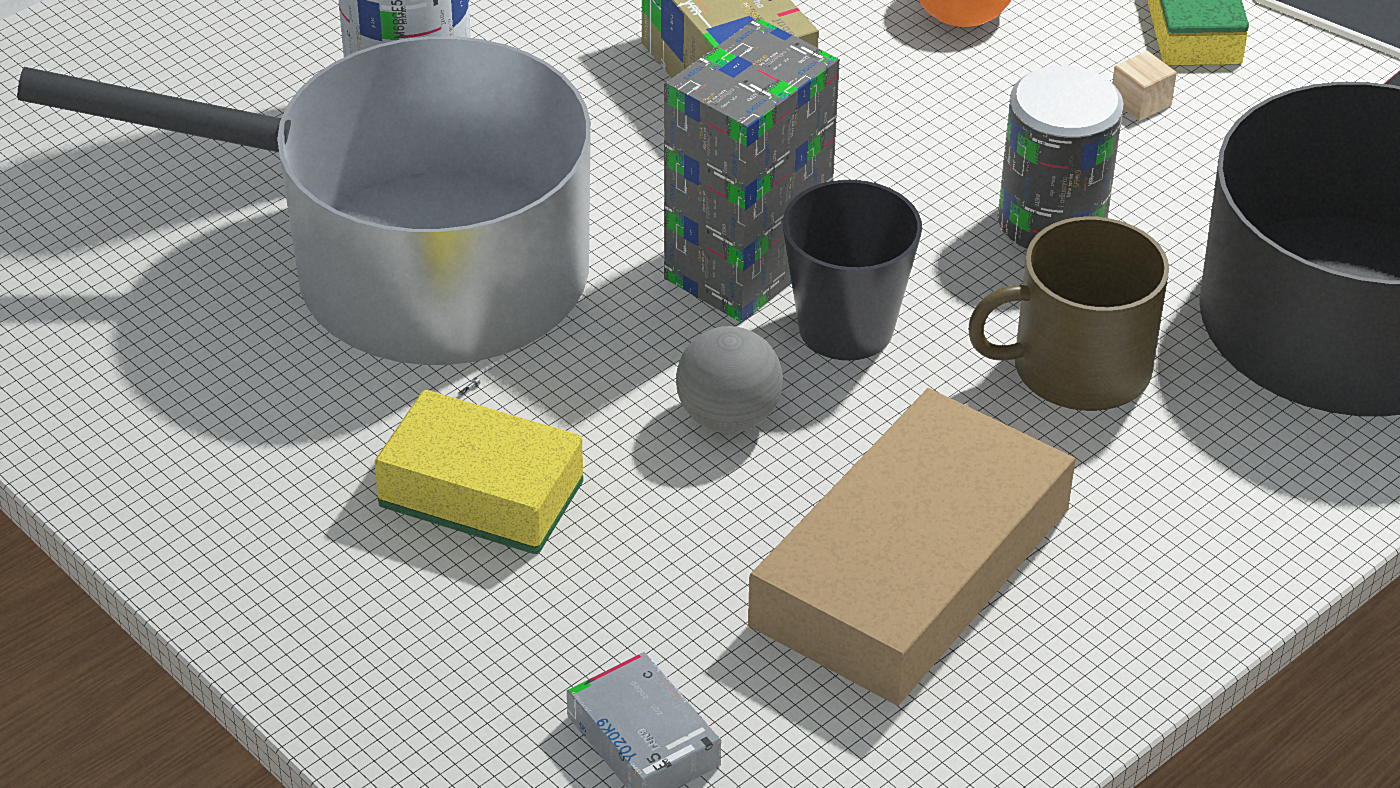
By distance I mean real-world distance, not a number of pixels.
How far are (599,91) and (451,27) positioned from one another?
0.15 metres

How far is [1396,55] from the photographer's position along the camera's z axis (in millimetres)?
2115

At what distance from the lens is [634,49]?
211.7 centimetres

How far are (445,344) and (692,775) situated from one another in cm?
37.3

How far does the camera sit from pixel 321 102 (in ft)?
6.29

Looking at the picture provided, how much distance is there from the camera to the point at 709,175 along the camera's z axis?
1842mm

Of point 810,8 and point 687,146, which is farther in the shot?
point 810,8

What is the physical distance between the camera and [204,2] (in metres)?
2.15

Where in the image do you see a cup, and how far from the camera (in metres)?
(850,237), 1.894 metres

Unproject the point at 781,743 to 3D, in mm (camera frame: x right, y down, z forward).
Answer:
(46, 198, 1651)

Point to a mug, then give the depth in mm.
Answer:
[1078, 336], 1807 mm

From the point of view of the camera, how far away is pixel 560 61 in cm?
210.5

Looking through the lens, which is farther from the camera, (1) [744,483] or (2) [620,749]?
(1) [744,483]

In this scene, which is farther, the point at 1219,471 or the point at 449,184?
the point at 449,184

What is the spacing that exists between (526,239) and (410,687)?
30.9cm

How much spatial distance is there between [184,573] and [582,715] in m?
0.27

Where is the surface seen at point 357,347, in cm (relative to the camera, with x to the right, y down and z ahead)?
(-22.1, -3.0, 188.3)

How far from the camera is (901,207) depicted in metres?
1.86

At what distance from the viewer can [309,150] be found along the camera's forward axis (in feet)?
6.31
